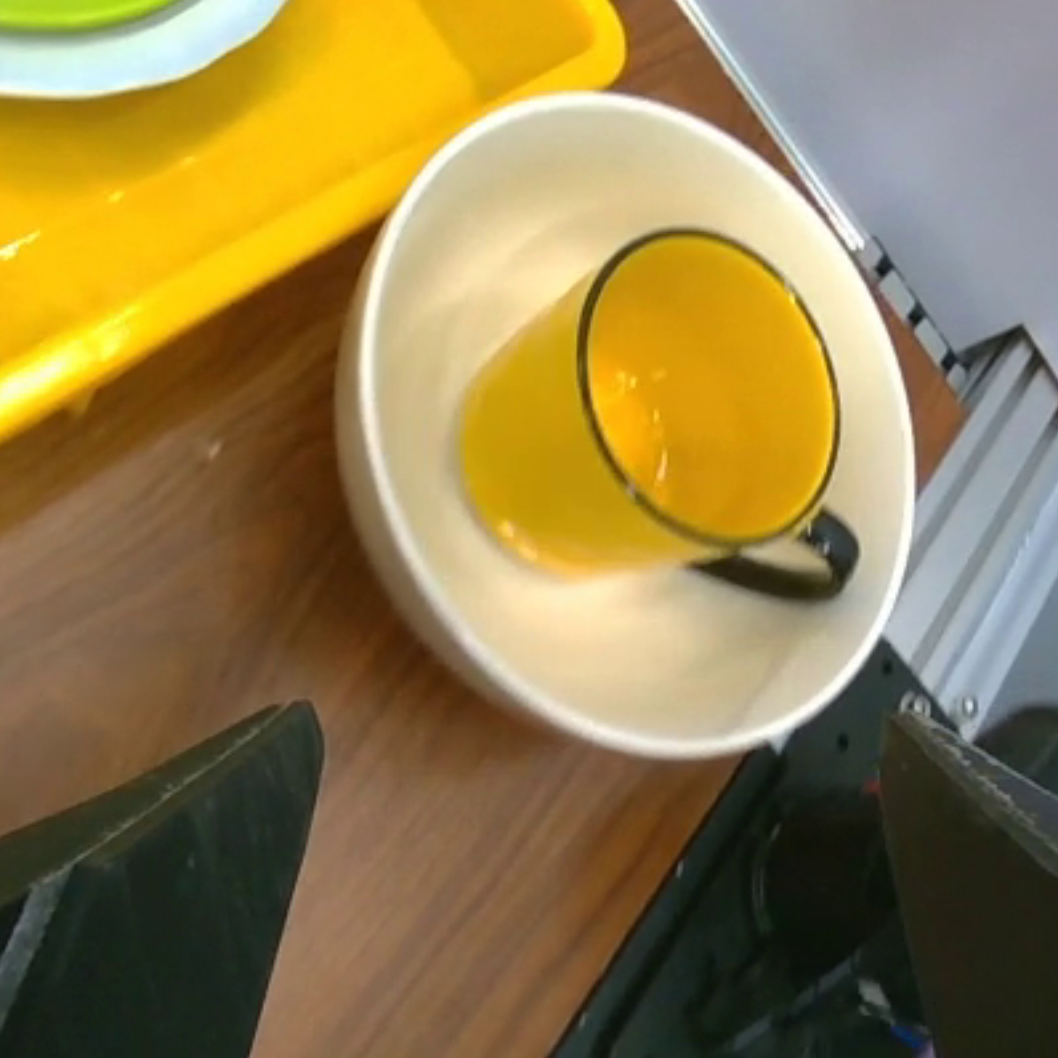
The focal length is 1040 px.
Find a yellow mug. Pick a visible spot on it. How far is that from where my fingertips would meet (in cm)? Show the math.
Where the fingertips would meet: pixel (594, 738), depth ≈ 14.8 cm
Yellow mug: pixel (655, 423), depth ≈ 35.3 cm
Forward = object depth - fingertip depth = 35.3 - 14.8 = 20.5 cm
Right of the fingertips ≈ 0.9 cm
Down from the fingertips ≈ -7.3 cm
Distance = √(forward² + right² + down²) = √(20.5² + 0.9² + (-7.3)²) = 21.8 cm
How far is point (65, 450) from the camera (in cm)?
27.7
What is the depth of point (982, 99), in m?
0.454
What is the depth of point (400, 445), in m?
0.311
